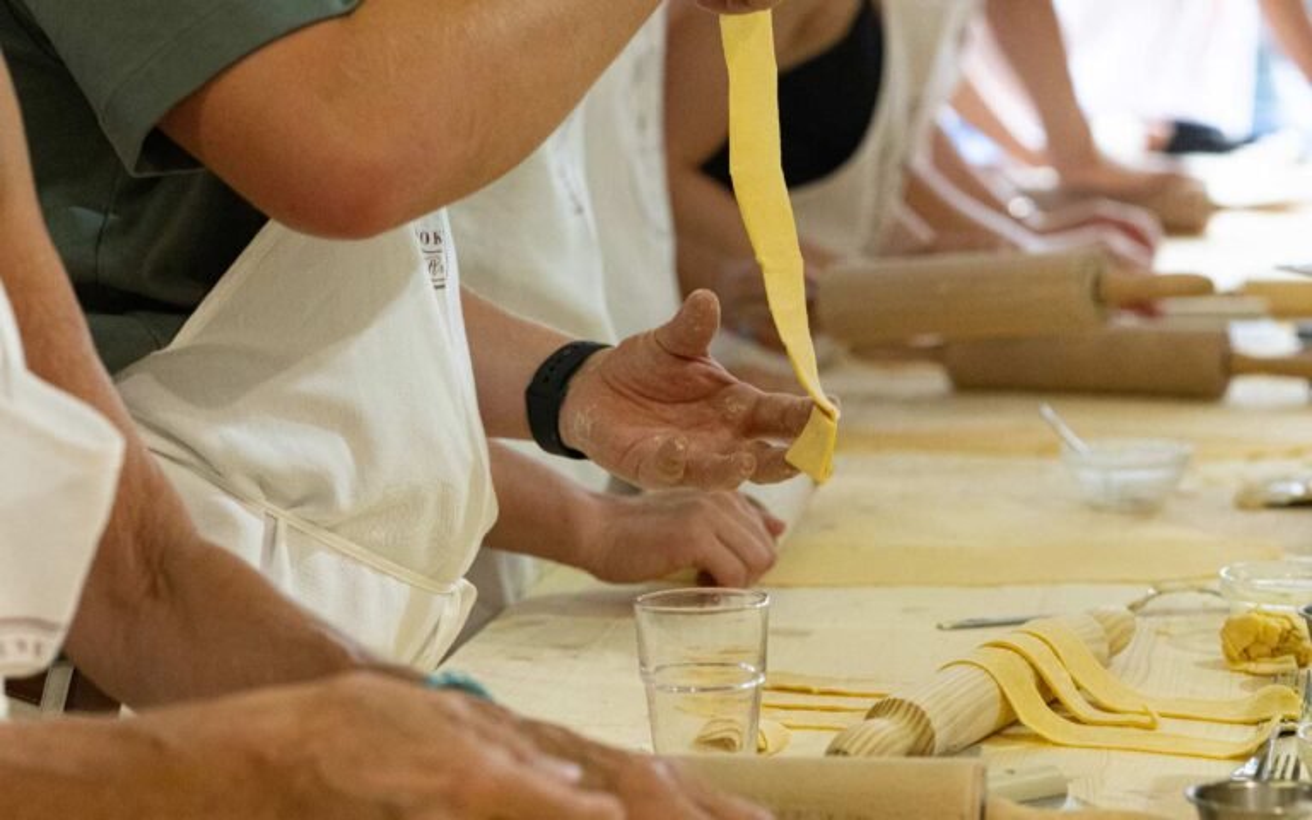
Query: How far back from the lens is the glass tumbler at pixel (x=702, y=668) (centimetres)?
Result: 167.6 centimetres
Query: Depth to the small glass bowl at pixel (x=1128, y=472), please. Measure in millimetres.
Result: 2426 millimetres
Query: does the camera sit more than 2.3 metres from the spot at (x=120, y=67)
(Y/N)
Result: N
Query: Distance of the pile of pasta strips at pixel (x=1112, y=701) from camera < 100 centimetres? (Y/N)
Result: N
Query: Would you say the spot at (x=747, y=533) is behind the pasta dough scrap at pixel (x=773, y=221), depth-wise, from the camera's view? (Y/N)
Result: Y
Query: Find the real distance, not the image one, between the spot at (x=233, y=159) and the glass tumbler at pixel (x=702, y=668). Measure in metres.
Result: 0.387 metres
